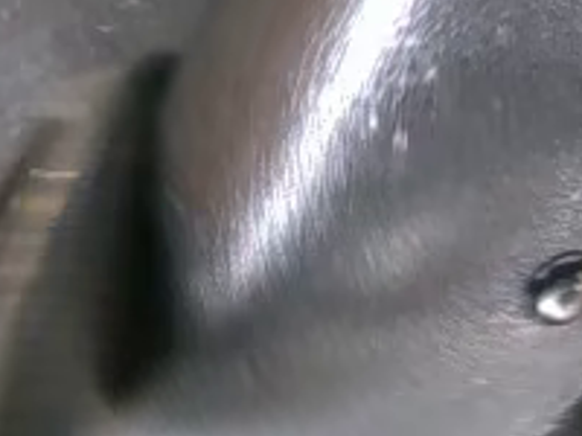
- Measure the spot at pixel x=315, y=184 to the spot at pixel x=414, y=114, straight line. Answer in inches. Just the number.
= 0.5
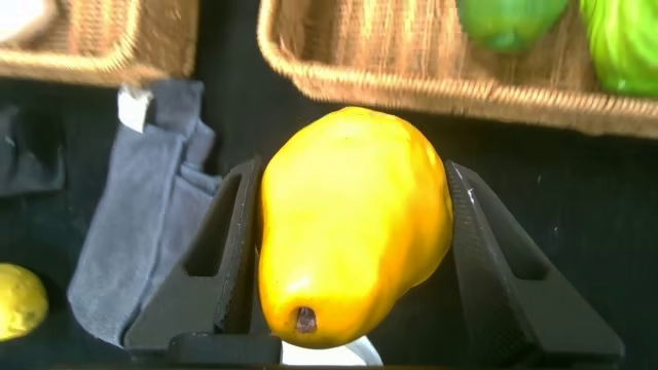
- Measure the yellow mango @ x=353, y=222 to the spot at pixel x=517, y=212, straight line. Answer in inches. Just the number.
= 7.5
